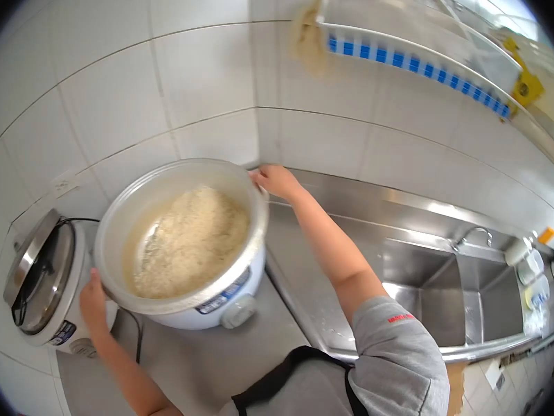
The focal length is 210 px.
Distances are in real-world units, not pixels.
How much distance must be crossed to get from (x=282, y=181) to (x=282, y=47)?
0.412 meters

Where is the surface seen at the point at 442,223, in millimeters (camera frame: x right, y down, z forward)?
(736, 63, 727)

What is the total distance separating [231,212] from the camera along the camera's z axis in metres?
0.617

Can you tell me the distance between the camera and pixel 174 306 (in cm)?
29.0

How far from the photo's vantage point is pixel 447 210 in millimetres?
671

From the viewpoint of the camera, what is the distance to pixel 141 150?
554mm

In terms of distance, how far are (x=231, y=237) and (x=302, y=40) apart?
0.559m

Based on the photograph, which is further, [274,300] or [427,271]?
[427,271]

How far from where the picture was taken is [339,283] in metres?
0.363

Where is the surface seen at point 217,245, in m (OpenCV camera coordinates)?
(-0.158, 0.099, 0.547)

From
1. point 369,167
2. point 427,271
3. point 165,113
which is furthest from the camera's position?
point 427,271

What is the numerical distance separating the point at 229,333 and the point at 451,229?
982 millimetres

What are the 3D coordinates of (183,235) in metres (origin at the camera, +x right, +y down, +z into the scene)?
(-0.258, 0.074, 0.542)

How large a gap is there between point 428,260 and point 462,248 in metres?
0.198

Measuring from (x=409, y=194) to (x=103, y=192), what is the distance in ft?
3.815

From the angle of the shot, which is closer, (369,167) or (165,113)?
(165,113)

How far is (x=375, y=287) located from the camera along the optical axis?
12.14 inches

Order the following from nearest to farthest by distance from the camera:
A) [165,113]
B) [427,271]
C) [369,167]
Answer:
[165,113], [369,167], [427,271]

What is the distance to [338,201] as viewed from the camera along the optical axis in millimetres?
1237

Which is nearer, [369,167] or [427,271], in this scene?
[369,167]

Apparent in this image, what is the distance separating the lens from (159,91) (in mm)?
472

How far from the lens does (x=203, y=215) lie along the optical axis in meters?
0.578

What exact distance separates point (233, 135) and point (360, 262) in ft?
1.881
